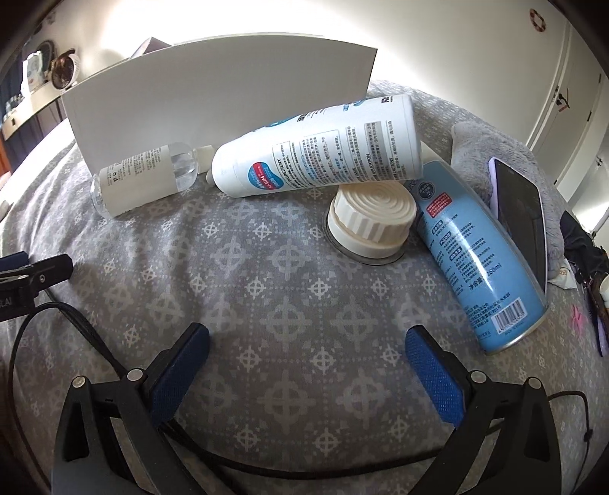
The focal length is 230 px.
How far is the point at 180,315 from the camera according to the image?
12.0 centimetres

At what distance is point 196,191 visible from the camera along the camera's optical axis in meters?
0.18

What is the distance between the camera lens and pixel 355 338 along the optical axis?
12.5cm

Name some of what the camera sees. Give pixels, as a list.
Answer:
- grey plush cloth (495, 144)
- white bottle (324, 144)
- clear bottle (144, 178)
- blue spray can (475, 259)
- cream ribbed lid (371, 225)
- phone (522, 217)

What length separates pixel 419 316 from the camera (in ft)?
0.44

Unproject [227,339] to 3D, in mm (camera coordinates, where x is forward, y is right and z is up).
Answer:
(117, -42, -47)

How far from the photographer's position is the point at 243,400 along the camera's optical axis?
0.323 feet

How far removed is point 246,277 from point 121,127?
0.18 m

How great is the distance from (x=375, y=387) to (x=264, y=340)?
0.07m

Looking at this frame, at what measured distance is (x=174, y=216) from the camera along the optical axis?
0.16 m

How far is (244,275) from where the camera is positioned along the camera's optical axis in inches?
5.51

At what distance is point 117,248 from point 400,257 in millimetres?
215

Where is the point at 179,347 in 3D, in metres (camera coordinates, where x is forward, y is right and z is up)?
(0.085, -0.054, -0.041)

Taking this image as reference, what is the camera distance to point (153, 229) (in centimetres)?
15.0
